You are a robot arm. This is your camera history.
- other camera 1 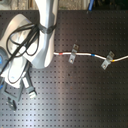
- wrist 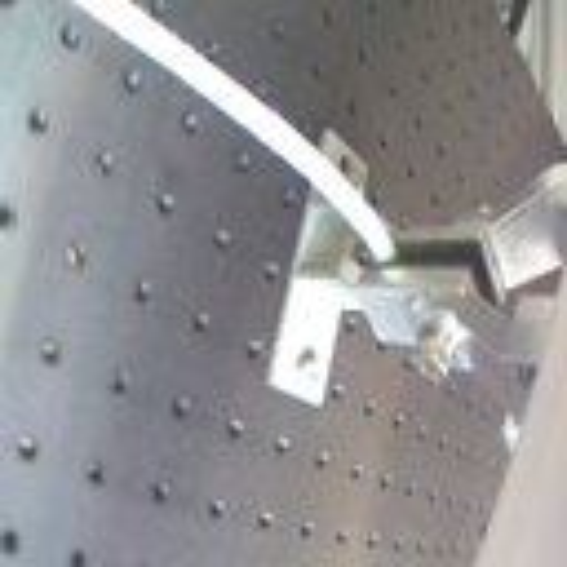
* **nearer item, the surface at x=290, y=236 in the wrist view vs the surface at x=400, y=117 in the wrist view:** the surface at x=290, y=236 in the wrist view
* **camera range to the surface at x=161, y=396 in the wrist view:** 16.0 centimeters
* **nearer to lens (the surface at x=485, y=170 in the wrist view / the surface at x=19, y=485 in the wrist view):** the surface at x=19, y=485 in the wrist view
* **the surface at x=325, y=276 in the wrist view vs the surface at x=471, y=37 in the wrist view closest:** the surface at x=325, y=276 in the wrist view
